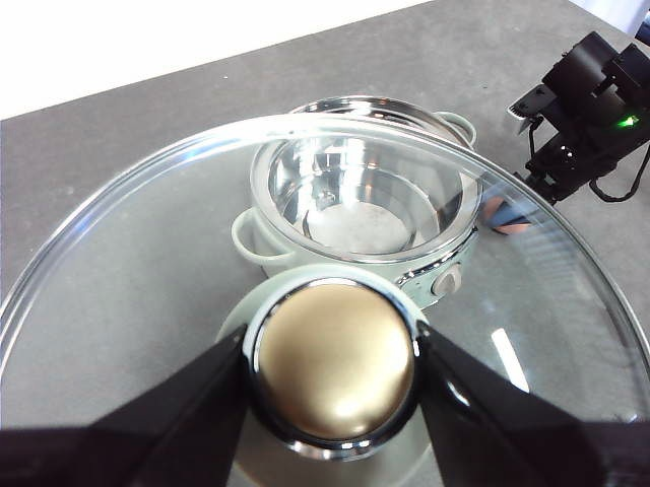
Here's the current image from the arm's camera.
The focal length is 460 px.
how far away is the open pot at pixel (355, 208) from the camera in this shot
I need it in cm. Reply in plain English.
The camera is 48.3 centimeters from the open pot at pixel (355, 208).
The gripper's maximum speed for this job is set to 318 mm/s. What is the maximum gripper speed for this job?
318 mm/s
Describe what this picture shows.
A gripper holds a clear glass lid with a round knob above an open pale green pot on a dark grey surface, with a black device off to the right.
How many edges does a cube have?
Twelve
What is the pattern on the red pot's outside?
The pot is pale green, not red, and looks plain.
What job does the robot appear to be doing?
It seems to be putting a glass lid on a pot or taking it off.
